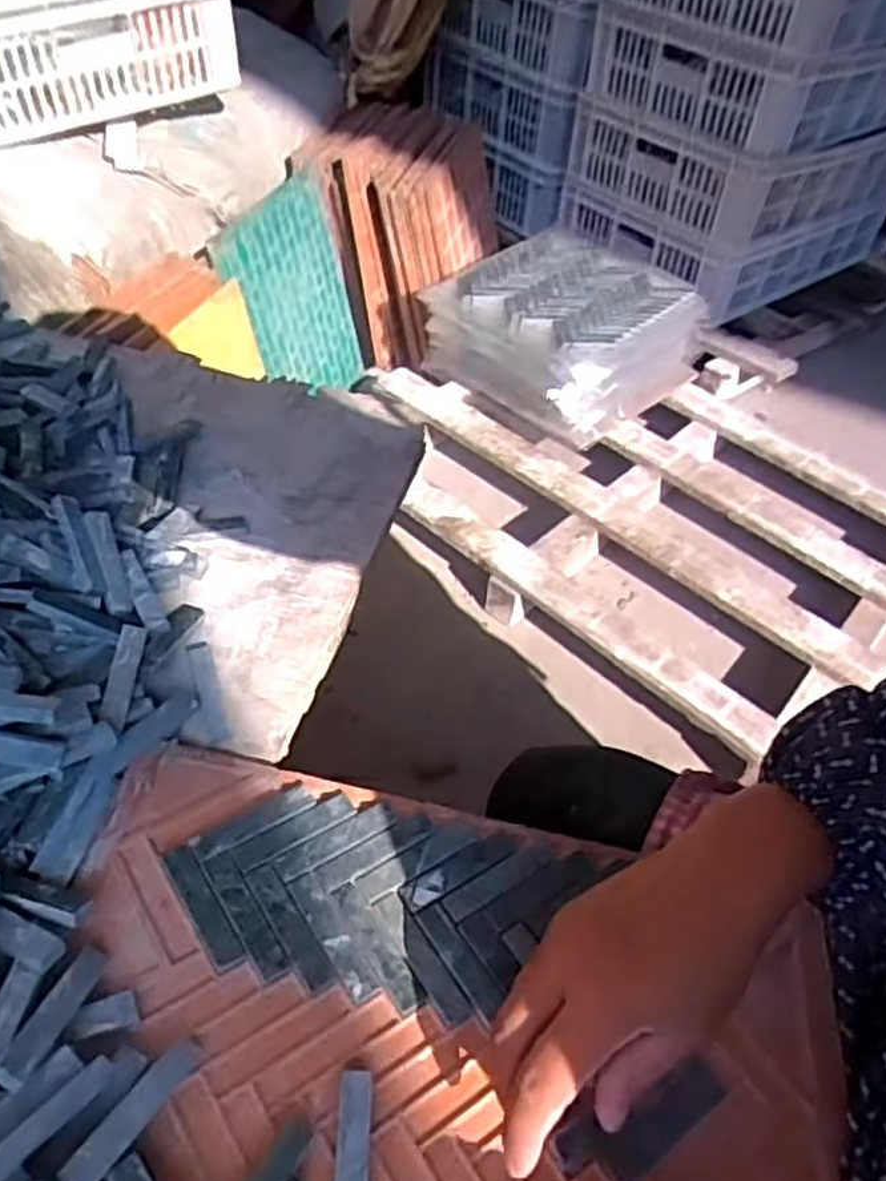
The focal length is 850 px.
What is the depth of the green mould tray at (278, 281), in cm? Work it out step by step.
Endpoints: (289, 177), (344, 389)
Real span ≈ 34.7 cm
Apparent span = √((344 − 289)² + (389 − 177)²) = 219 px
Distance = focal length × real span ÷ apparent span = 850 × 34.7 ÷ 219 = 134.7 cm
